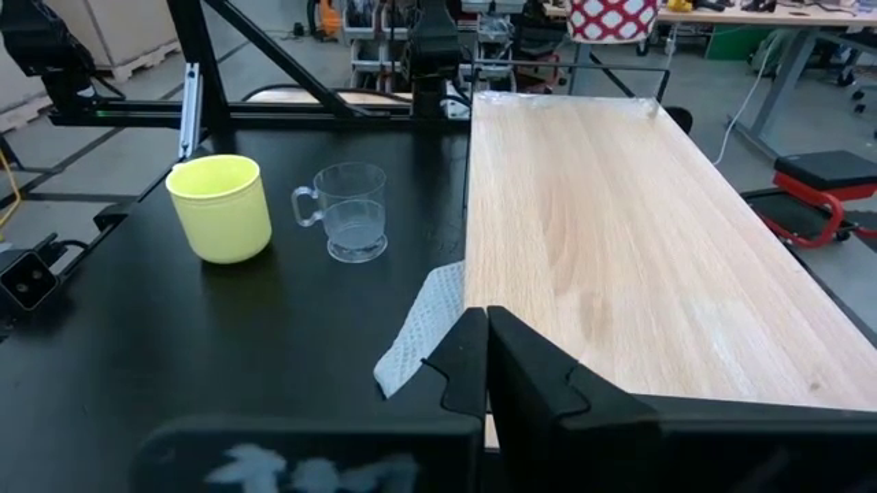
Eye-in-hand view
the pale yellow handled mug at (x=202, y=177) len: 11.5 centimetres
the pale yellow handled mug at (x=202, y=177) / the handle at (x=303, y=191) distance: 10.9 centimetres
